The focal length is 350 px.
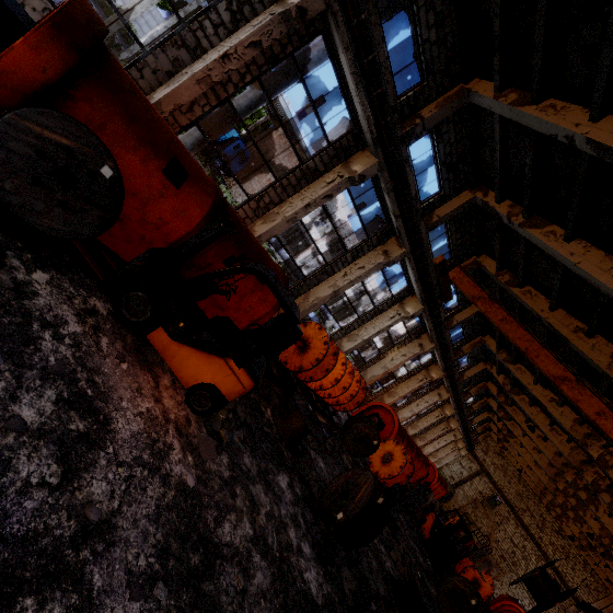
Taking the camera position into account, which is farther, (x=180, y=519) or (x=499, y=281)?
(x=499, y=281)

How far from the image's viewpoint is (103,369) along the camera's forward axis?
4.62 metres

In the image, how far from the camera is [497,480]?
4200 centimetres

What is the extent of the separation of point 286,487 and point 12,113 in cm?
752

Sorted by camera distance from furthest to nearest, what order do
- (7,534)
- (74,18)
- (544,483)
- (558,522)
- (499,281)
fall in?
1. (558,522)
2. (544,483)
3. (499,281)
4. (74,18)
5. (7,534)

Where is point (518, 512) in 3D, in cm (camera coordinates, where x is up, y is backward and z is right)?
(-2361, -3953, 2424)

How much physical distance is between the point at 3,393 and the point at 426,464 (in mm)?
29075

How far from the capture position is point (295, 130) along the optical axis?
2839cm

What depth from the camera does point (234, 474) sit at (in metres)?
5.99

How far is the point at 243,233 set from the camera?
785 cm

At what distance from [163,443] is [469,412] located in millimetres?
36159

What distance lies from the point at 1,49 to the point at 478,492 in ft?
171

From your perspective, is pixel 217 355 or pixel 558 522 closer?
pixel 217 355

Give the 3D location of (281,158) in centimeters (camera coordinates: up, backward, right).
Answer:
(1465, -3476, -242)

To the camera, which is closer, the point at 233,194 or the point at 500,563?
the point at 233,194

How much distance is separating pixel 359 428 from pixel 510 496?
125ft

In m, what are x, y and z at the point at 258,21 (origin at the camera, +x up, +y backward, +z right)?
(6.60, -8.17, -1.10)

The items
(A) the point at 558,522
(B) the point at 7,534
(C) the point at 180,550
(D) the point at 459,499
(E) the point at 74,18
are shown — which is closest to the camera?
(B) the point at 7,534

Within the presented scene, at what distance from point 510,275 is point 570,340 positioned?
4.00 metres

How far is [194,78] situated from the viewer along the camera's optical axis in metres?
8.16

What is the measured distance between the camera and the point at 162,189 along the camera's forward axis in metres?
6.10

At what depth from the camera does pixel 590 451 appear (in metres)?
18.9

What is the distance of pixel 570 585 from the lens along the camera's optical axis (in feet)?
115
